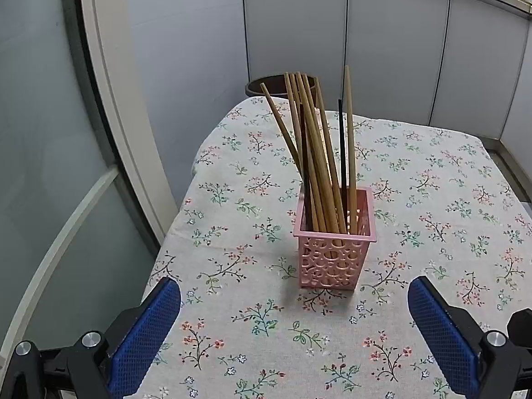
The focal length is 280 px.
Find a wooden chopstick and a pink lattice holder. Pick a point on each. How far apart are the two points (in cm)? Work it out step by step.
Wooden chopstick: at (353, 220), depth ~ 30.3 cm
Pink lattice holder: at (330, 259), depth ~ 28.3 cm
Gap across the image ~ 4.8 cm
Depth gap = 30.3 - 28.3 = 2.0 cm
Total distance = sqrt(gap across the image**2 + depth gap**2) = sqrt(4.8**2 + 2.0**2) = 5.2 cm
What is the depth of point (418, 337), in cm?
26.7
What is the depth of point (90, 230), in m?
0.261
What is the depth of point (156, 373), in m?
0.231
